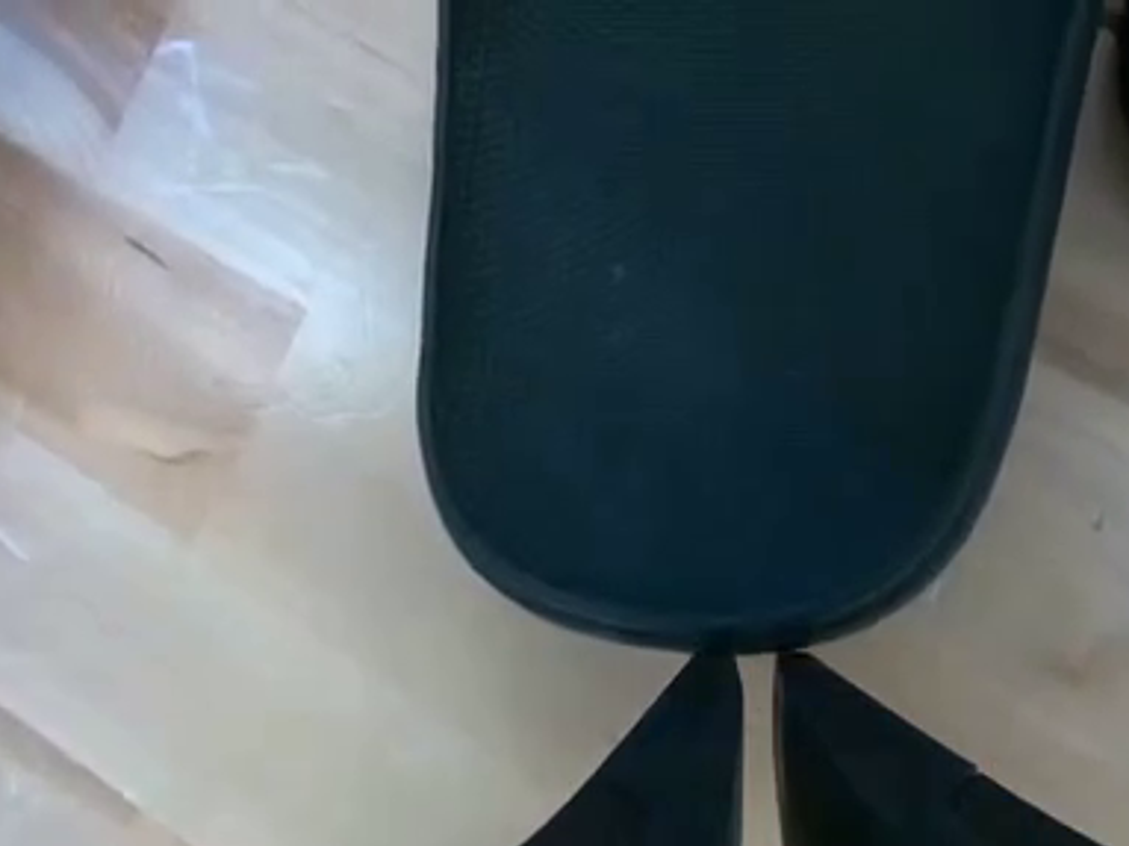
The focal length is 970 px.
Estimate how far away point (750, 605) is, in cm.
11.8
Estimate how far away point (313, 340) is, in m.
0.156
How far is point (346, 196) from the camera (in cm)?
15.5
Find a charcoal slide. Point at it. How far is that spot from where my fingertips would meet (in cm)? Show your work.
Where the fingertips would meet: pixel (778, 694), depth ≈ 10.9 cm
Charcoal slide: pixel (750, 296), depth ≈ 12.1 cm
Ahead = object depth - fingertip depth = 12.1 - 10.9 = 1.2 cm
Right of the fingertips ≈ -0.2 cm
Down from the fingertips ≈ -4.8 cm
Distance = √(ahead² + right² + down²) = √(1.2² + (-0.2)² + (-4.8)²) = 5.0 cm
